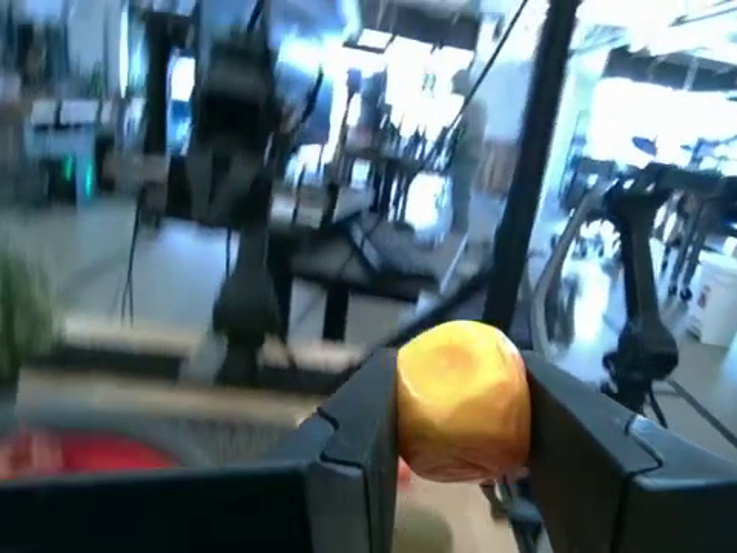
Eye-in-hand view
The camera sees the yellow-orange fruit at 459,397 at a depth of 9 cm.
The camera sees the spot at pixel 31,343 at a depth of 60 cm.
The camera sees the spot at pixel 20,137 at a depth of 429 cm.
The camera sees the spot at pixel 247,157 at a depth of 42 cm.
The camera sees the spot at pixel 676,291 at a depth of 394 cm.
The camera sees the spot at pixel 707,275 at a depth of 357 cm.
